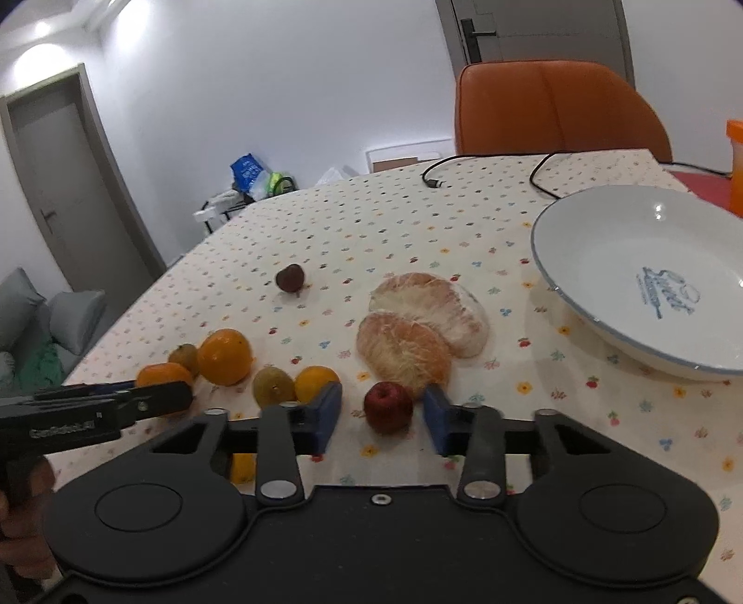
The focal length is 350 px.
Query: For a two-finger grasp, how wide is the small red apple?
Result: 2.3 cm
Query: Work out which of the small orange fruit @ <242, 467> and the dark fruit @ <290, 277> is closer to the camera.
a. the dark fruit
b. the small orange fruit
Result: b. the small orange fruit
Query: the small red apple or the white bowl nearer to camera
a. the white bowl
b. the small red apple
Result: b. the small red apple
